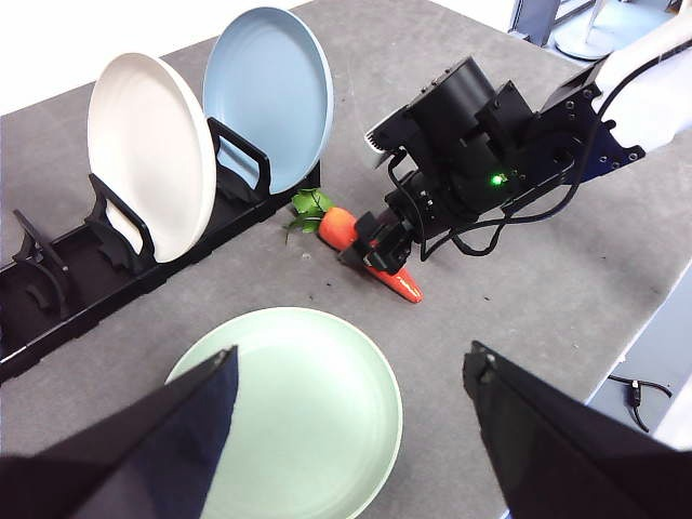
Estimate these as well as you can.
The distance between the camera and the surface at (76, 447) comes out to 8.0 centimetres.
Given the surface at (586, 91) and the surface at (70, 489), the farther one from the lens is the surface at (586, 91).
In this image, the depth of the surface at (112, 193) is roughly 48.4 centimetres.
Of the two, the surface at (106, 180) and the surface at (250, 462), the farther is the surface at (106, 180).
The distance between the camera and the surface at (362, 124) comes out to 69.0 centimetres.
The actual distance between the surface at (70, 489) and the surface at (586, 91) is close to 35.1 centimetres.
